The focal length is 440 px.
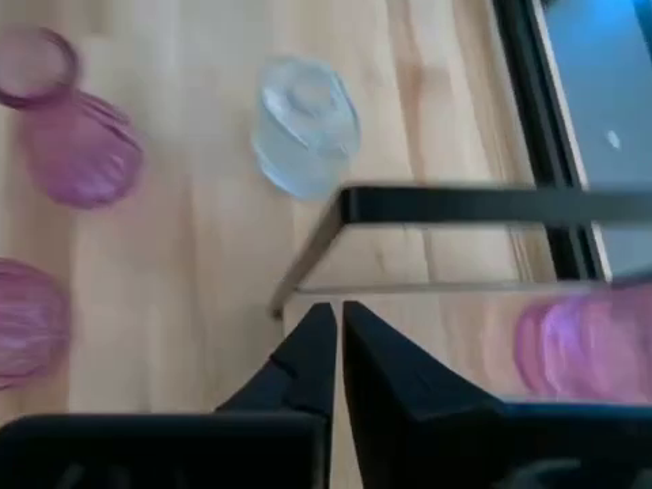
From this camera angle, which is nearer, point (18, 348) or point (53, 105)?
point (53, 105)

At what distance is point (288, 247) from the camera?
0.28 meters

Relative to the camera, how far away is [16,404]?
0.23 m

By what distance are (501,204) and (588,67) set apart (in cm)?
175.8

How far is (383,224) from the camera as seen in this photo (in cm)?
10.5

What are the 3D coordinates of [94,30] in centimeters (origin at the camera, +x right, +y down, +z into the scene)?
(-16.0, -14.8, 29.3)

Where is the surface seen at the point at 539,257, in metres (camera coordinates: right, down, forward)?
(0.151, 0.009, 0.322)

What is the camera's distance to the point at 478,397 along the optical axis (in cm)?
6.3

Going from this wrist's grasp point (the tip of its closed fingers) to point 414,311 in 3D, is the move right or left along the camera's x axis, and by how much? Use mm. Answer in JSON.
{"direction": "right", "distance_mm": 45}

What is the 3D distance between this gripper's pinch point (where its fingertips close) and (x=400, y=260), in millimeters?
194

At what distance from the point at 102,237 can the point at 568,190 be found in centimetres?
24.4

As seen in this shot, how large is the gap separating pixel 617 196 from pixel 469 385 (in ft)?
0.28

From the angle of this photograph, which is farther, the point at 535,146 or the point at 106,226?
the point at 535,146

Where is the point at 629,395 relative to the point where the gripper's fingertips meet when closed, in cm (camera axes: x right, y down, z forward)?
(12.4, 4.5, 8.3)

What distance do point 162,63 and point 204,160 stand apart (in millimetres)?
79

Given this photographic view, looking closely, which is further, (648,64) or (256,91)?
(648,64)

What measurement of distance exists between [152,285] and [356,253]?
13.0cm

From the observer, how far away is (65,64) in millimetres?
169

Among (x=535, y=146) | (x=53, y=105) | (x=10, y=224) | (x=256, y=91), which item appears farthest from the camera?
(x=535, y=146)

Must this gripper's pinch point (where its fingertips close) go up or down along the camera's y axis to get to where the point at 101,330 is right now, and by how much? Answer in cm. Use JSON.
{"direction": "down", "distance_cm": 3.1}

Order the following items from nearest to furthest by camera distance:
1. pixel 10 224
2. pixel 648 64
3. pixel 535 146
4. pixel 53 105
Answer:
pixel 53 105
pixel 10 224
pixel 535 146
pixel 648 64

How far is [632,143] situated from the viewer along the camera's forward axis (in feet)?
4.88

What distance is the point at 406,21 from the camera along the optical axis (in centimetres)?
36.0

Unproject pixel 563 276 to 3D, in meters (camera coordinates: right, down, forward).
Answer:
(0.165, 0.022, 0.318)

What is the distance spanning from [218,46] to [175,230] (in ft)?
0.46

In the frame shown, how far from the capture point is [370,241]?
29.7 centimetres

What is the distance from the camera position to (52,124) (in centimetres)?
19.6
